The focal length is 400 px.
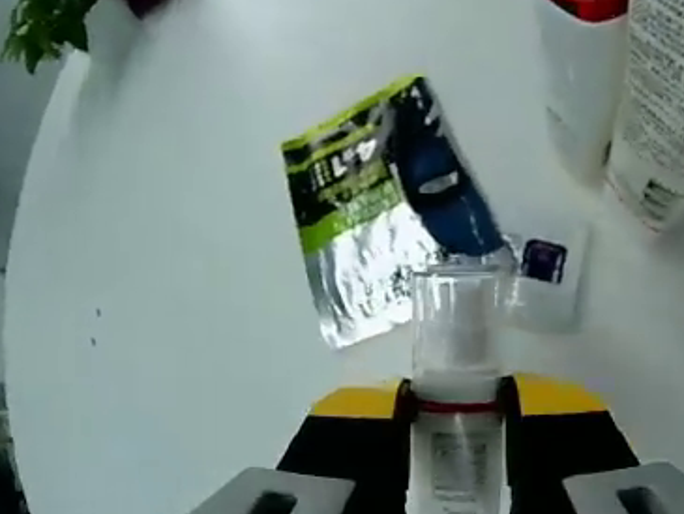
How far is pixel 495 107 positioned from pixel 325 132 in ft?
0.408

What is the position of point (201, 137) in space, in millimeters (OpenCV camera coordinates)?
(-144, -110, 364)

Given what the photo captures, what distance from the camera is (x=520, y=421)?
0.082 meters

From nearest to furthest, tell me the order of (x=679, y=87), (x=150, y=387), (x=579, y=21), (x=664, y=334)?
(x=679, y=87) < (x=579, y=21) < (x=664, y=334) < (x=150, y=387)

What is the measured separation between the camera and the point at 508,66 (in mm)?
225

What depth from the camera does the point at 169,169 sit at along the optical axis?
0.377 meters

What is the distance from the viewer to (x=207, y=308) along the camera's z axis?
293 mm

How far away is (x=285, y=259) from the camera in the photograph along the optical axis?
0.266 metres

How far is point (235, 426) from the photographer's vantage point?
0.253 m

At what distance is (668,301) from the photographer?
14.6 cm

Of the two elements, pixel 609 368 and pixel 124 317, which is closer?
pixel 609 368

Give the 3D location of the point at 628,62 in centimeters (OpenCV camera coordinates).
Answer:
(8.2, -5.7, 8.4)

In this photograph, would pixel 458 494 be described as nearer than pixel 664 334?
Yes

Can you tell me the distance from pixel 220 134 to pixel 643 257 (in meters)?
0.350

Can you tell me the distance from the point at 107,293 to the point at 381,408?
1.288 feet

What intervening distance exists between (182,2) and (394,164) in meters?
0.610

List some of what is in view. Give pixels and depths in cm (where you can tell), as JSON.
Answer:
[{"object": "small bottle", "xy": [458, 319], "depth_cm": 10.6}, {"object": "small clear sachet", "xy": [540, 263]}, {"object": "white round table", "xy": [182, 366], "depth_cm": 29.2}]

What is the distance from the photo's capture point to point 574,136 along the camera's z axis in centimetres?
15.0
